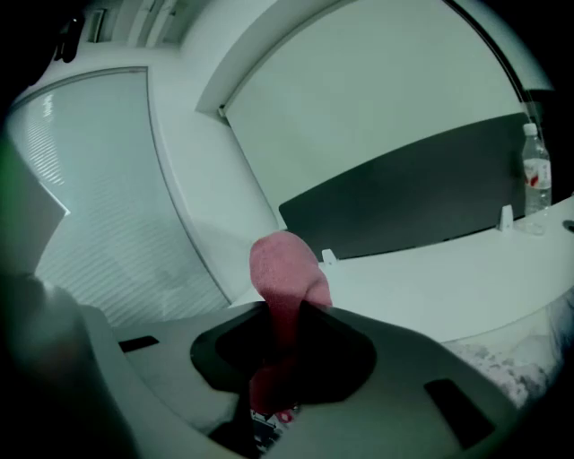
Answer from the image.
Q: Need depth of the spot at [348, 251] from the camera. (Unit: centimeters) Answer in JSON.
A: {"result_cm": 39.3}
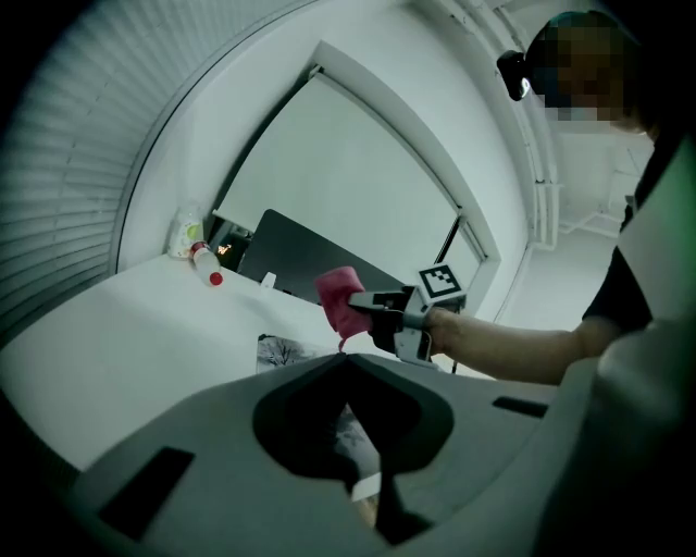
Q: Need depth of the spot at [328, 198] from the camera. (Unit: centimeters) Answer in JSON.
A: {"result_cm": 71.4}
